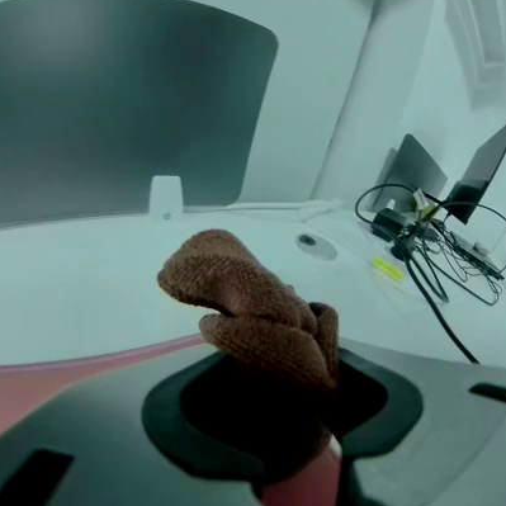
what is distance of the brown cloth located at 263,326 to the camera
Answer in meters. About 0.066 meters.
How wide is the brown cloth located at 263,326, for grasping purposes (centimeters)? About 3.4 centimeters.
